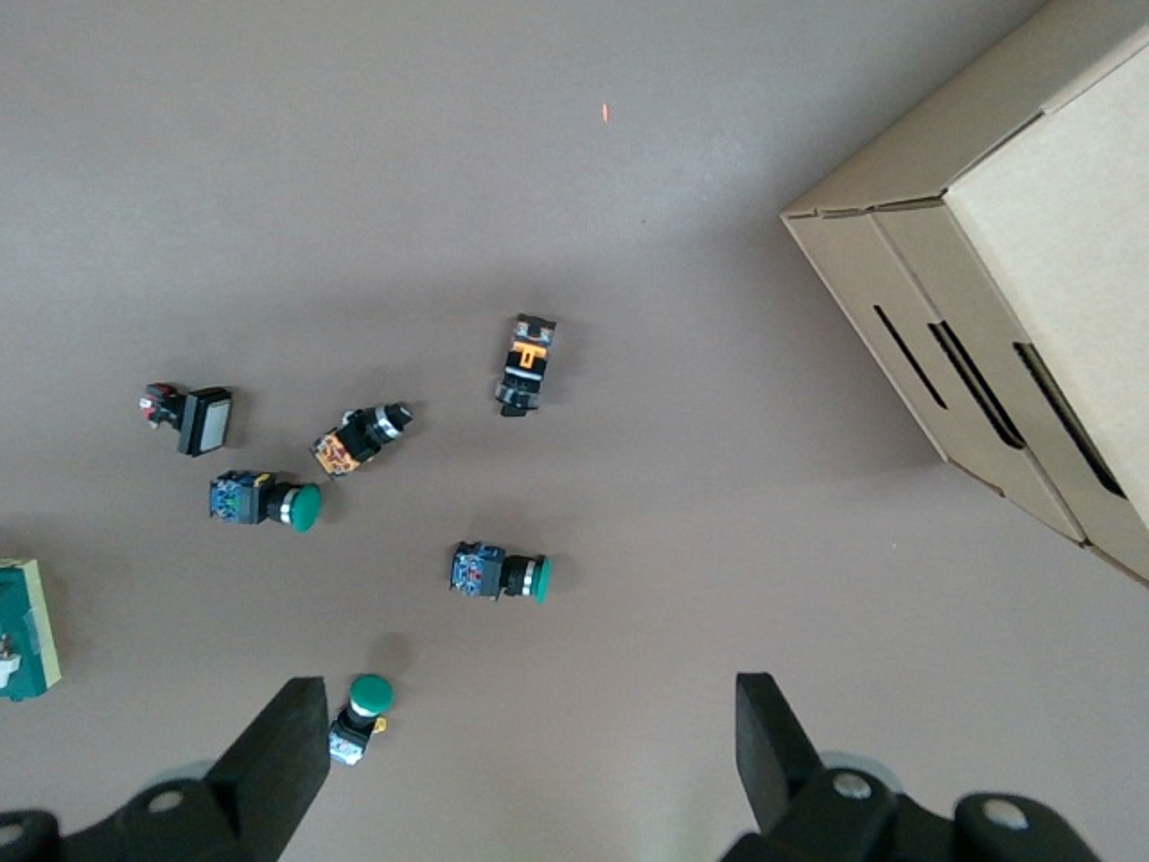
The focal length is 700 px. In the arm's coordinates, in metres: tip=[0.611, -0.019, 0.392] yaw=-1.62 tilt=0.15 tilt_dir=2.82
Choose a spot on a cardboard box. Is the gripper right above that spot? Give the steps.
Cardboard box: pixel (1006, 268)
Spot straight below the gripper: (580, 380)
Offset right in the image ≈ 0.176 m
Offset up in the image ≈ 0.092 m
Image right, in the arm's axes = (cos(yaw), sin(yaw)) = (cos(-1.62), sin(-1.62)) = (-0.049, -0.999)
Image up, in the arm's axes = (-sin(yaw), cos(yaw)) = (0.999, -0.049)
Move = offset right × image right + offset up × image up = 0.176 × (-0.049, -0.999) + 0.092 × (0.999, -0.049) = (0.083, -0.180) m
Target = tip + move = (0.611, -0.019) + (0.083, -0.180) = (0.694, -0.199) m
Distance to move = √(0.083² + (-0.180)²) = 0.198 m
Lined up (within 0.02 m)? 0.198 ≥ 0.02, so no
